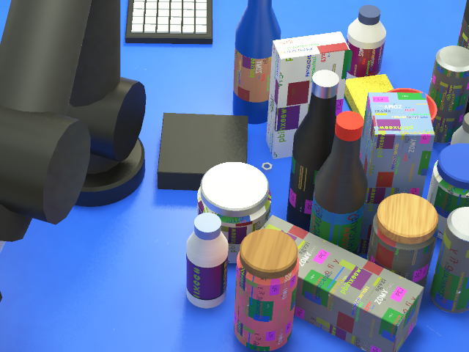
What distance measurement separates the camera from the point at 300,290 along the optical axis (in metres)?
1.266

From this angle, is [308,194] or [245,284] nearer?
[245,284]

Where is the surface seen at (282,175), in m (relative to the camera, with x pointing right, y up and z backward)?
(0.063, 0.000, -1.468)

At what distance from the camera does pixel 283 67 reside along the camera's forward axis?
1379mm

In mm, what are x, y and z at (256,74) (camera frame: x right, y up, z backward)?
(29, 135, -1475)

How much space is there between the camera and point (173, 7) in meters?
1.696

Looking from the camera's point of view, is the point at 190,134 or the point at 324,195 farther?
the point at 190,134

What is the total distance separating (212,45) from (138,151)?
28.7cm

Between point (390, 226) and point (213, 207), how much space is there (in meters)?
0.208

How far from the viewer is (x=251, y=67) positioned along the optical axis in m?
1.469

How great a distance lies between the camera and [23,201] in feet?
3.338

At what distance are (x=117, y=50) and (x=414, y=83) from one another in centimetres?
49.5

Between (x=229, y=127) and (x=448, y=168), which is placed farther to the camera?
(x=229, y=127)

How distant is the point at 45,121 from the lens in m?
1.025

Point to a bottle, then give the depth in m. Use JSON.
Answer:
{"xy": [341, 187], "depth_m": 1.240}

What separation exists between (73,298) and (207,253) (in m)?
0.183

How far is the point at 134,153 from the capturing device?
1439 mm

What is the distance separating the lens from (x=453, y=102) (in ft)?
4.801
